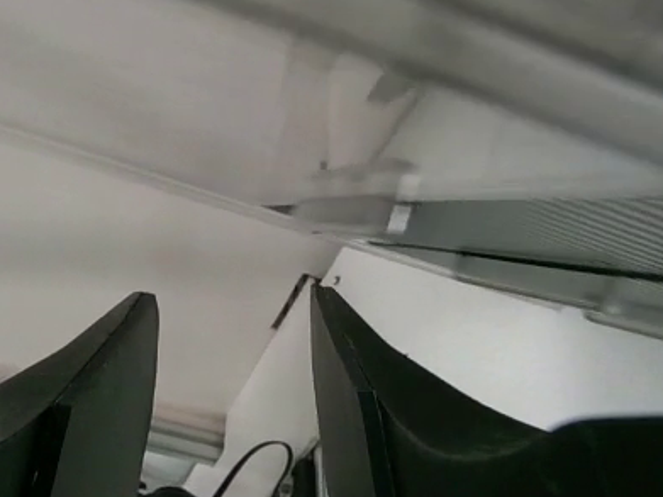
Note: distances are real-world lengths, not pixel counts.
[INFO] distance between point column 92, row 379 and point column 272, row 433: 61.2 cm.
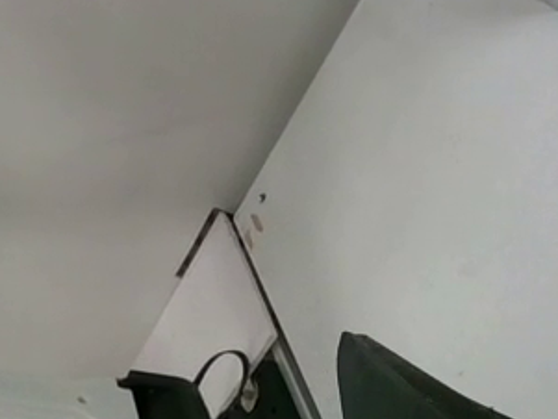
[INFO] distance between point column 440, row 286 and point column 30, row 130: 38.5 cm.
